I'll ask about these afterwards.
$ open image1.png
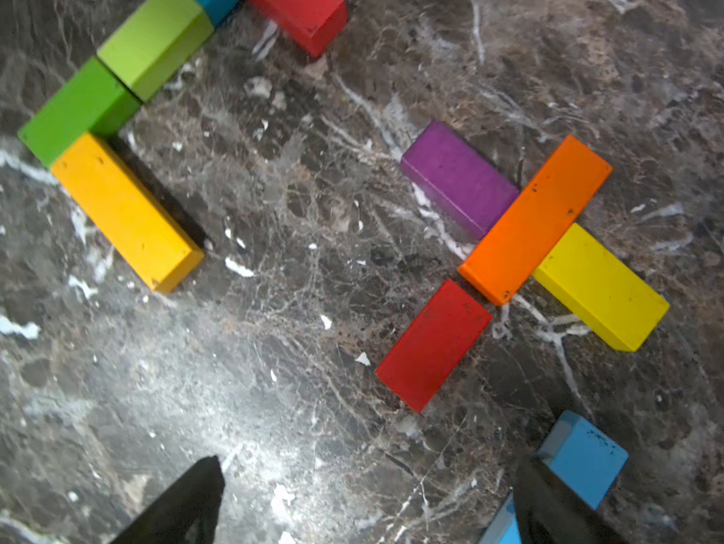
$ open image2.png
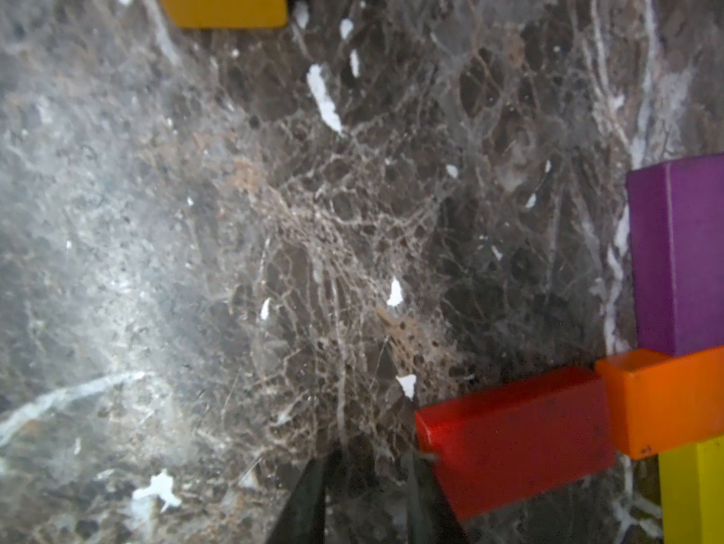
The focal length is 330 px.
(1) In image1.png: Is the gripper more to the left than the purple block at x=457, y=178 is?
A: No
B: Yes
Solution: B
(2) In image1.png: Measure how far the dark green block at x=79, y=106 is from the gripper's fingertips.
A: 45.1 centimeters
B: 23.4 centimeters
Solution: B
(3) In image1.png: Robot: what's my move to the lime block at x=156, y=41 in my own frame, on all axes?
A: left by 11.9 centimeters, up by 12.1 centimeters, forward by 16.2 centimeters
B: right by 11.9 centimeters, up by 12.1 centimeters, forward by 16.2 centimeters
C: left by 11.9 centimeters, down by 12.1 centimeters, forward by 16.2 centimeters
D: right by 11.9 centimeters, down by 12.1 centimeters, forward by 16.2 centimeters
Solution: A
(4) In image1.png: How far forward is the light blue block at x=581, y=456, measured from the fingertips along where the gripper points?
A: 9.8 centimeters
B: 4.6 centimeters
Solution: B
